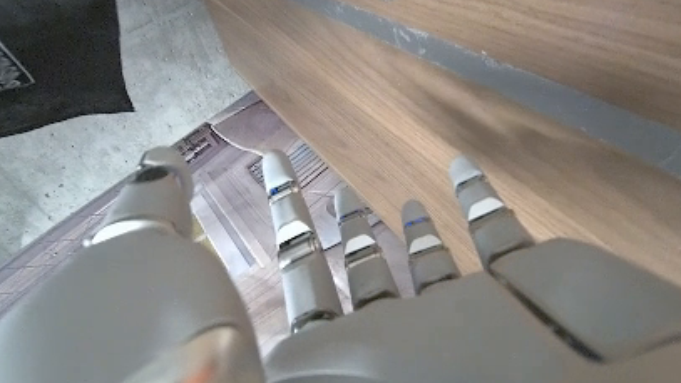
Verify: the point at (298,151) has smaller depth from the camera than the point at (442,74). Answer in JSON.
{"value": false}
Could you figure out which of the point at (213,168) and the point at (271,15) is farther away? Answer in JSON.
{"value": "point at (213,168)"}
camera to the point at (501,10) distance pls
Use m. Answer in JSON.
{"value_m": 0.201}
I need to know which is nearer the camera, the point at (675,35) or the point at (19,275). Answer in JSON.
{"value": "point at (675,35)"}
